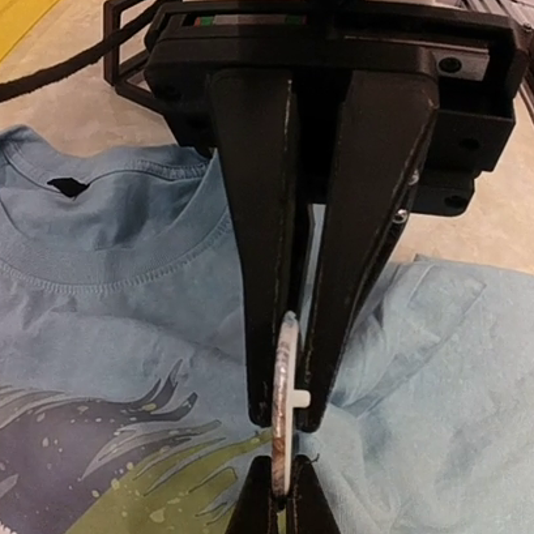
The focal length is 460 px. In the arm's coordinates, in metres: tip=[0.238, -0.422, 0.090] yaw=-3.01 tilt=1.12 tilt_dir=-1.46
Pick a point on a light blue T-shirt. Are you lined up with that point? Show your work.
Light blue T-shirt: at (51, 401)
Spot straight below the gripper: (279, 472)
Offset right in the image ~ -0.090 m
Offset up in the image ~ 0.036 m
Image right, in the arm's axes = (cos(yaw), sin(yaw)) = (cos(-3.01), sin(-3.01)) = (-0.991, -0.131)
Image up, in the arm's axes = (-sin(yaw), cos(yaw)) = (0.131, -0.991)
Move = offset right * image right + offset up * image up = -0.090 * (-0.991, -0.131) + 0.036 * (0.131, -0.991) = (0.094, -0.024) m
Target = tip + move = (0.238, -0.422) + (0.094, -0.024) = (0.332, -0.446) m
Length of the move = sqrt(0.094**2 + (-0.024)**2) = 0.097 m
Lined up (within 0.02 m)? 0.097 >= 0.02, so no
